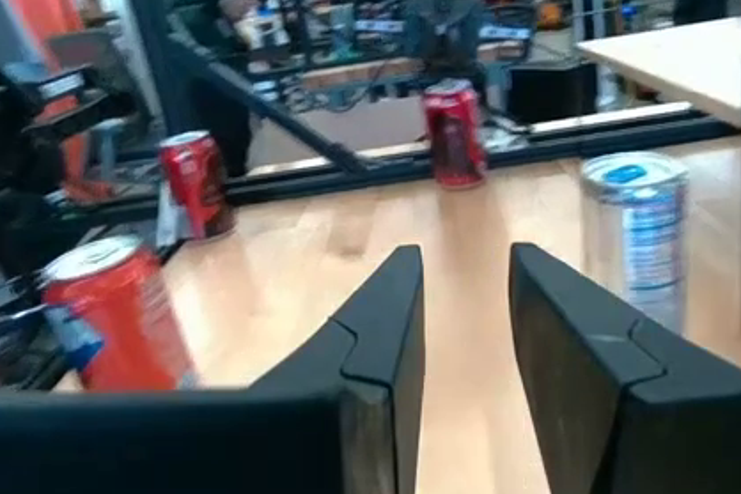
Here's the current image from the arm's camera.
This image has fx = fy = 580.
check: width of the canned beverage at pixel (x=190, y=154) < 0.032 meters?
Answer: no
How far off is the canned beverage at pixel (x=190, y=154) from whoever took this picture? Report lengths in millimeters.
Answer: approx. 657 millimeters
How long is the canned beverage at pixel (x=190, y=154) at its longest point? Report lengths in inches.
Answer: approx. 4.9 inches
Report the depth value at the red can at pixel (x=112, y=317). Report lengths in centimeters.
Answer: approx. 33.0 centimeters
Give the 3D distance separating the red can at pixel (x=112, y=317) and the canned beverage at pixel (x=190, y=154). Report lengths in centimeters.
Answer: approx. 35.4 centimeters
